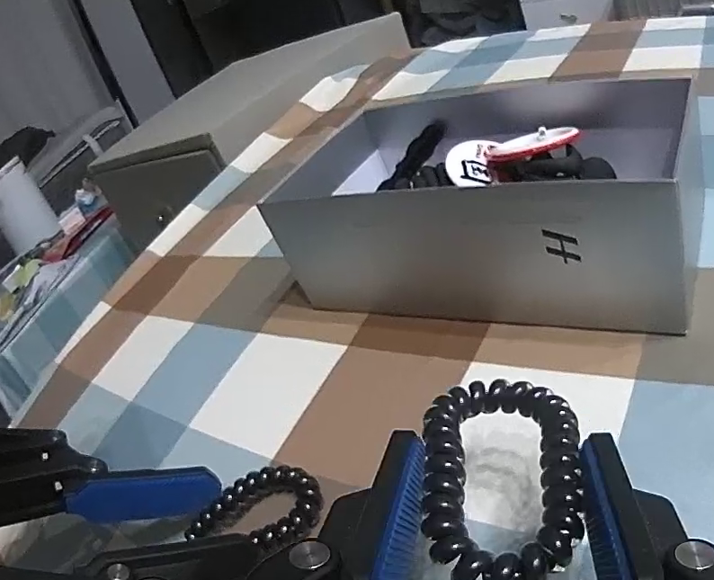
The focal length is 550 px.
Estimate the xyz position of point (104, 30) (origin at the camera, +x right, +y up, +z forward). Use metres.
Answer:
(-1.575, 1.474, 2.773)

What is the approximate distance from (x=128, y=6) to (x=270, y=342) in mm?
3055

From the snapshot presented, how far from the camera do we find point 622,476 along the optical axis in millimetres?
90

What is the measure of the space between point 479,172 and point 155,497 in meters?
0.19

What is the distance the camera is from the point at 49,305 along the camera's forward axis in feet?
2.76

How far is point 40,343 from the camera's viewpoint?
0.83 meters

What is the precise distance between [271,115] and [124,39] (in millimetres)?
2797

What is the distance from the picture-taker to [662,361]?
168 millimetres

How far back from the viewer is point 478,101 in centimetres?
26.1

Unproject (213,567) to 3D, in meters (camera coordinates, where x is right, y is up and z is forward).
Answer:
(-0.049, -0.082, 0.152)

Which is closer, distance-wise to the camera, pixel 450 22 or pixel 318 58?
pixel 318 58

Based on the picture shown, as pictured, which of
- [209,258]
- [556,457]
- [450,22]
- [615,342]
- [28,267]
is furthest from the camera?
[450,22]

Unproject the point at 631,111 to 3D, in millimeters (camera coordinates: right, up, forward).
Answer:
(120, 83, 218)

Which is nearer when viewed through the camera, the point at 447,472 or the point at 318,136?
the point at 447,472

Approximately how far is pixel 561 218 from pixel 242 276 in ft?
0.76

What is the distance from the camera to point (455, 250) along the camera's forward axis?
205 millimetres

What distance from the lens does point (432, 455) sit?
0.12 meters

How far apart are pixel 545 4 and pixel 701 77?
4.872 ft

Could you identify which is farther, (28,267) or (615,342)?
(28,267)

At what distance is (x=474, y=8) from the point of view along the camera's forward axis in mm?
1827

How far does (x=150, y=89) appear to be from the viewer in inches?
115.10

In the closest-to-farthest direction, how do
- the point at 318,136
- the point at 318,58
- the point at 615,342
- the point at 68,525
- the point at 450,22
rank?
the point at 615,342, the point at 68,525, the point at 318,136, the point at 318,58, the point at 450,22

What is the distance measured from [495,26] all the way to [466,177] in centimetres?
187.3
